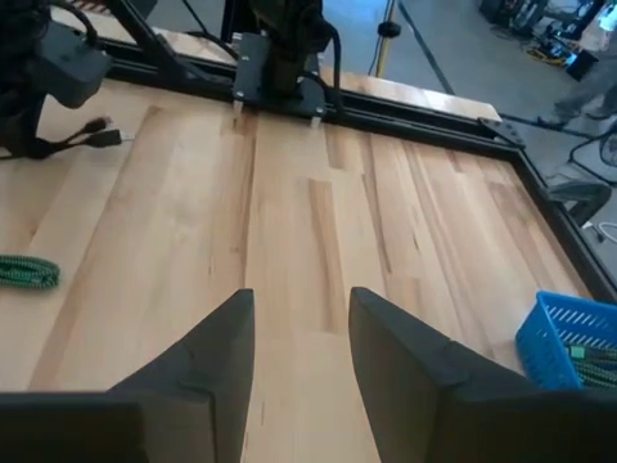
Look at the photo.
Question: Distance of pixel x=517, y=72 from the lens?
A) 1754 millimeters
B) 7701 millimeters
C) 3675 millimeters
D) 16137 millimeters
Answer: C) 3675 millimeters

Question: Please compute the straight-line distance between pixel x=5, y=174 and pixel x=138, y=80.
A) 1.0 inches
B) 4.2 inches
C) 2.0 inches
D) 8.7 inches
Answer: D) 8.7 inches

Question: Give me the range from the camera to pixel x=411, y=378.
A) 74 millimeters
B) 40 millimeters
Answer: A) 74 millimeters

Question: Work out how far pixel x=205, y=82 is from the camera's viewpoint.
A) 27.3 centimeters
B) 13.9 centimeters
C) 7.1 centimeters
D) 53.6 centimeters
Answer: D) 53.6 centimeters

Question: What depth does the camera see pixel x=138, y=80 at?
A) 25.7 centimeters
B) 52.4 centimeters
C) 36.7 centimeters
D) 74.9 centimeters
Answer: B) 52.4 centimeters

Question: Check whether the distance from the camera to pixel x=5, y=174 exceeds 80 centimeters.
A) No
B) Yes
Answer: A) No

